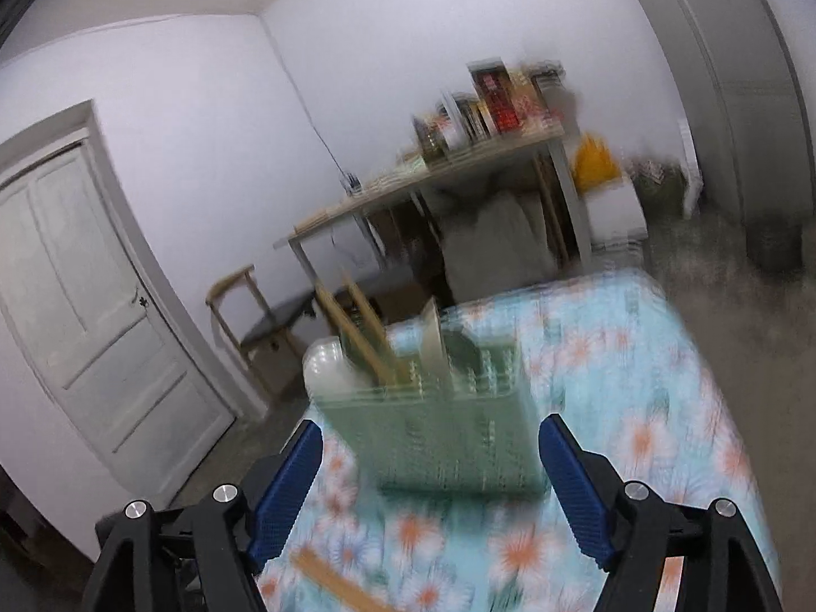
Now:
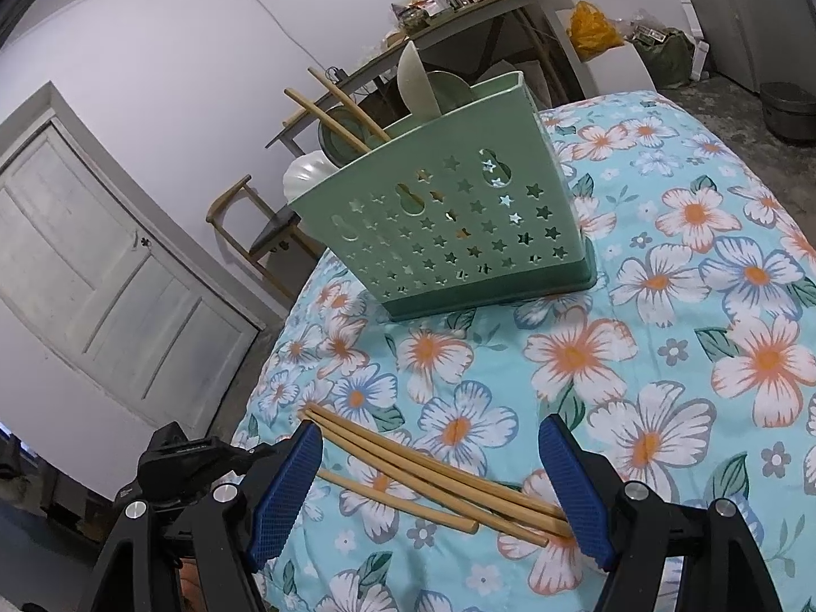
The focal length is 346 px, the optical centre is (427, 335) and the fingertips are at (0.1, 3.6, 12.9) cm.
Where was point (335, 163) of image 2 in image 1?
[350, 366]
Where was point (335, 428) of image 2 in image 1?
[327, 575]
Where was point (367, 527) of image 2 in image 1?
out of view
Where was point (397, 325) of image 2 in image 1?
[386, 499]
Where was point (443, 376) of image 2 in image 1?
[421, 554]
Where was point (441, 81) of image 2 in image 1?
[454, 347]
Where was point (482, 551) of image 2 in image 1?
out of view
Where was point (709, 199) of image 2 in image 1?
[659, 424]
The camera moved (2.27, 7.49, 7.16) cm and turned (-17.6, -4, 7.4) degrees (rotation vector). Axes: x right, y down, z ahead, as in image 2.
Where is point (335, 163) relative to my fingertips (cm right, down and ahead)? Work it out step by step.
Same point in image 1: (350, 366)
Lens distortion: too large to triangulate
Estimated depth ≈ 24.7 cm
Right of the camera ≈ -7.4 cm
Down from the camera ≈ -13.9 cm
From the fingertips = (right, down, depth) - fingertips = (-7.4, -13.9, 24.7) - (0.1, 3.6, 12.9) = (-7.5, -17.5, 11.8) cm
Between the fingers? no
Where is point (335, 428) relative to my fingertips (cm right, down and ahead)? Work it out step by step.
Same point in image 1: (327, 575)
Lens distortion: too large to triangulate
Estimated depth ≈ 25.6 cm
Right of the camera ≈ -7.2 cm
Down from the camera ≈ 7.2 cm
From the fingertips = (right, down, depth) - fingertips = (-7.2, 7.2, 25.6) - (0.1, 3.6, 12.9) = (-7.3, 3.6, 12.7) cm
Between the fingers? no
